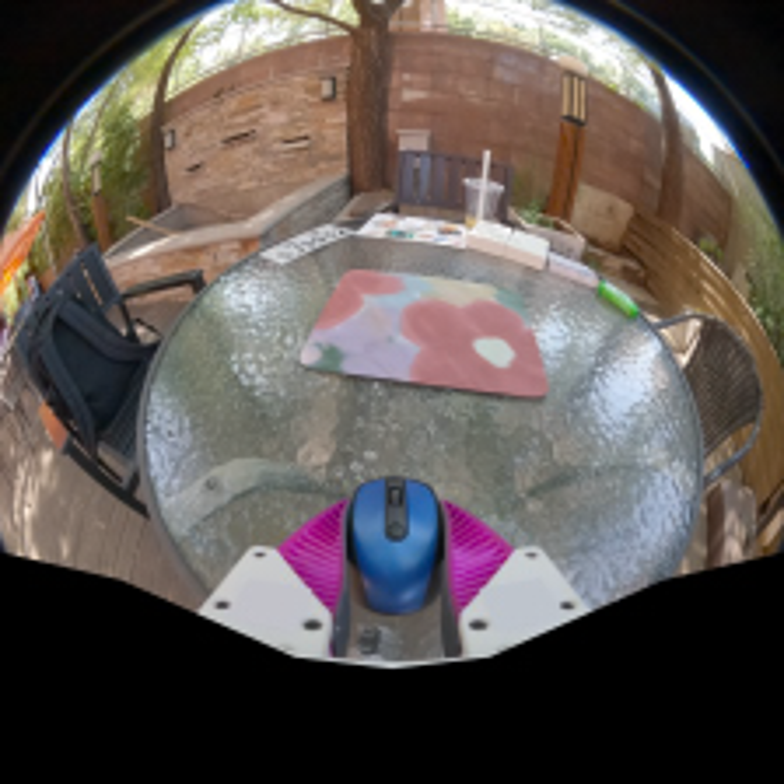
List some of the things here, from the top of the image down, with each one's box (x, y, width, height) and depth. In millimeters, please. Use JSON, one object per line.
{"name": "black patio chair", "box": [392, 150, 122, 74], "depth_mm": 1035}
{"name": "clear plastic cup", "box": [466, 178, 38, 50], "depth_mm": 511}
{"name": "white box", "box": [466, 220, 45, 36], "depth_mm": 490}
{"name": "white box", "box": [504, 231, 46, 39], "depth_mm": 476}
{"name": "white box", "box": [546, 252, 52, 35], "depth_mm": 463}
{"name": "floral mouse pad", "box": [301, 270, 245, 129], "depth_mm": 334}
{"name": "green marker", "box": [598, 280, 42, 38], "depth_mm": 425}

